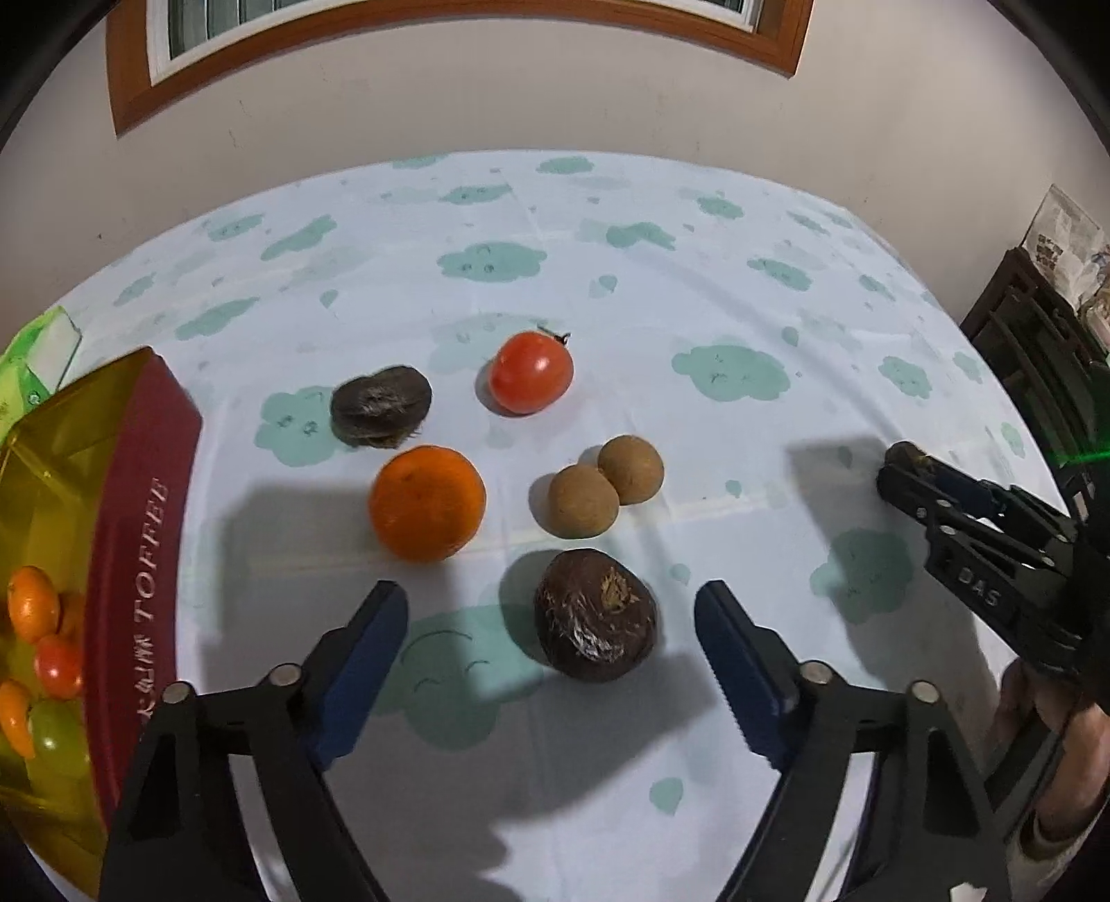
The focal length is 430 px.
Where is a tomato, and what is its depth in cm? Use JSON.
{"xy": [533, 368], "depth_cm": 16.1}
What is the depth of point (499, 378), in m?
0.16
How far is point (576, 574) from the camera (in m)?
0.12
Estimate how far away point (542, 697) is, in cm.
12.1
